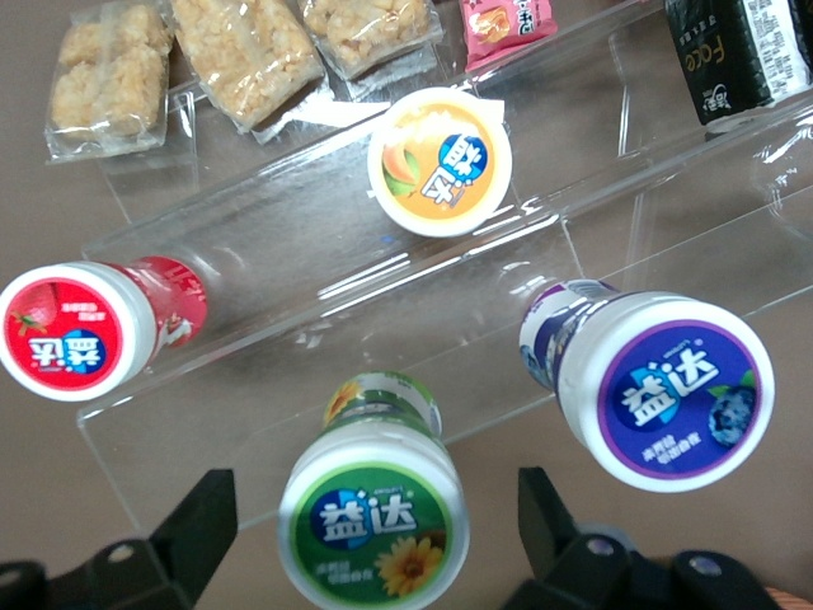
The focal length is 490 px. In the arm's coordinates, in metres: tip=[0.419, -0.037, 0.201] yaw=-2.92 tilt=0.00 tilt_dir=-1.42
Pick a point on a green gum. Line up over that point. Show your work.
Green gum: at (374, 511)
Going straight down, the gripper lands at: (381, 474)
Gap right in the image ≈ 0.000 m
Gap up in the image ≈ -0.001 m
Image right, in the arm's axes = (cos(yaw), sin(yaw)) = (cos(-2.92), sin(-2.92)) = (-0.976, -0.220)
Image up, in the arm's axes = (-sin(yaw), cos(yaw)) = (0.220, -0.976)
Move = gap right · image right + gap up · image up = 0.000 · (-0.976, -0.220) + (-0.001) · (0.220, -0.976) = (0.000, 0.001) m
Target = tip + move = (0.419, -0.037) + (0.000, 0.001) = (0.419, -0.036) m
Distance to move = √(0.000² + 0.001²) = 0.001 m
Lined up before moving (within 0.02 m)? 0.001 < 0.02, so yes
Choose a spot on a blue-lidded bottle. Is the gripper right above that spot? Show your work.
Blue-lidded bottle: at (667, 392)
Going straight down, the gripper lands at: (381, 474)
Gap right in the image ≈ 0.079 m
Gap up in the image ≈ 0.031 m
Image right, in the arm's axes = (cos(yaw), sin(yaw)) = (cos(-2.92), sin(-2.92)) = (-0.976, -0.220)
Image up, in the arm's axes = (-sin(yaw), cos(yaw)) = (0.220, -0.976)
Move = gap right · image right + gap up · image up = 0.079 · (-0.976, -0.220) + 0.031 · (0.220, -0.976) = (-0.070, -0.048) m
Target = tip + move = (0.419, -0.037) + (-0.070, -0.048) = (0.349, -0.085) m
Distance to move = √((-0.070)² + (-0.048)²) = 0.085 m
Lined up (within 0.02 m)? 0.085 ≥ 0.02, so no
